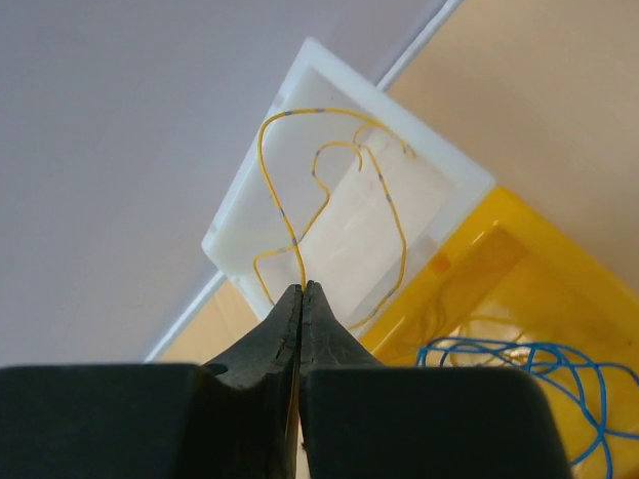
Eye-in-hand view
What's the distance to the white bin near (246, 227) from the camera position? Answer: Around 0.260 meters
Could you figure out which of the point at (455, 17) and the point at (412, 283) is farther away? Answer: The point at (455, 17)
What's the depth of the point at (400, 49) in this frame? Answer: Around 0.250 meters
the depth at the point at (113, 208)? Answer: Around 0.244 meters
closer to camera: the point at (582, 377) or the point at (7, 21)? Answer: The point at (7, 21)
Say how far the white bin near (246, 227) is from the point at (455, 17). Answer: Around 0.175 meters
